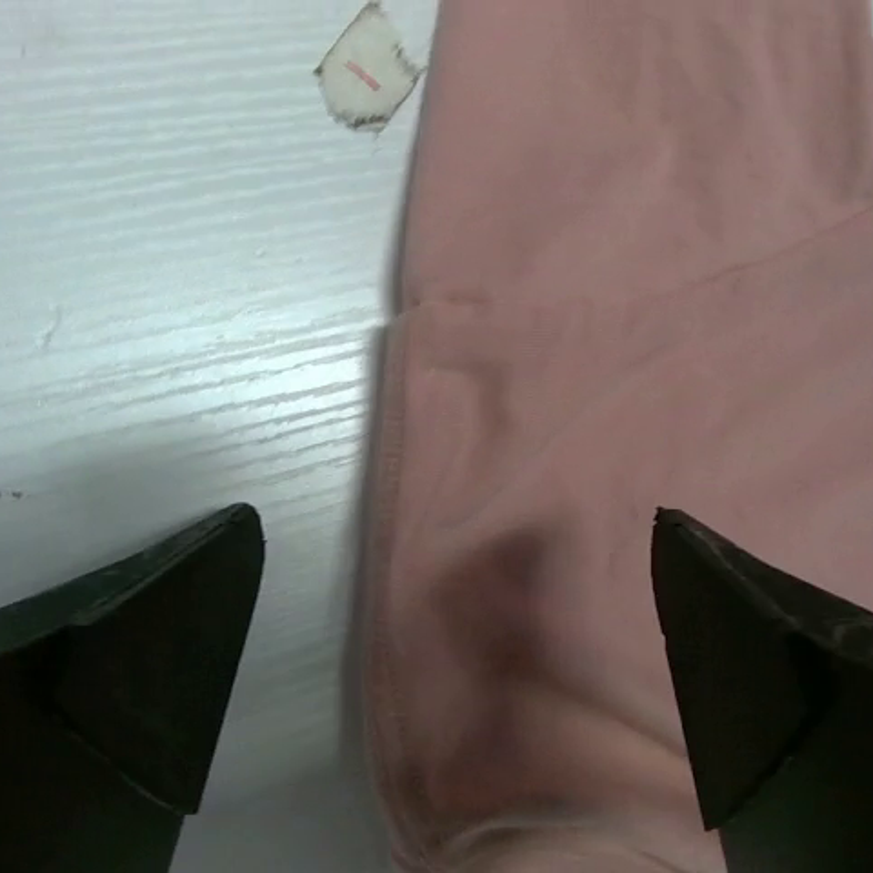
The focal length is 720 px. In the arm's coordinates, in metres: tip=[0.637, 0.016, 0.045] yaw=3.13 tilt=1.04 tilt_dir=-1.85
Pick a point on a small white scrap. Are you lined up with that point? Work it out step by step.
Small white scrap: pixel (366, 73)
Going straight down, the gripper lands at: (417, 521)
Offset right in the image ≈ -0.015 m
Offset up in the image ≈ 0.108 m
Image right, in the arm's axes = (cos(yaw), sin(yaw)) = (cos(3.13), sin(3.13)) = (-1.000, 0.012)
Image up, in the arm's axes = (-sin(yaw), cos(yaw)) = (-0.012, -1.000)
Move = offset right × image right + offset up × image up = -0.015 × (-1.000, 0.012) + 0.108 × (-0.012, -1.000) = (0.014, -0.108) m
New position = tip + move = (0.637, 0.016) + (0.014, -0.108) = (0.651, -0.092) m
Length of the move = √(0.014² + (-0.108)²) = 0.109 m
Lined up (within 0.02 m)? 0.109 ≥ 0.02, so no
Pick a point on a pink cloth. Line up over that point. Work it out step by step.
Pink cloth: pixel (741, 273)
Going straight down, the gripper lands at: (417, 521)
Offset right in the image ≈ 0.095 m
Offset up in the image ≈ 0.071 m
Image right, in the arm's axes = (cos(yaw), sin(yaw)) = (cos(3.13), sin(3.13)) = (-1.000, 0.012)
Image up, in the arm's axes = (-sin(yaw), cos(yaw)) = (-0.012, -1.000)
Move = offset right × image right + offset up × image up = 0.095 × (-1.000, 0.012) + 0.071 × (-0.012, -1.000) = (-0.096, -0.070) m
New position = tip + move = (0.637, 0.016) + (-0.096, -0.070) = (0.541, -0.054) m
Length of the move = √((-0.096)² + (-0.070)²) = 0.119 m
Lined up already (within 0.02 m)? 0.119 ≥ 0.02, so no
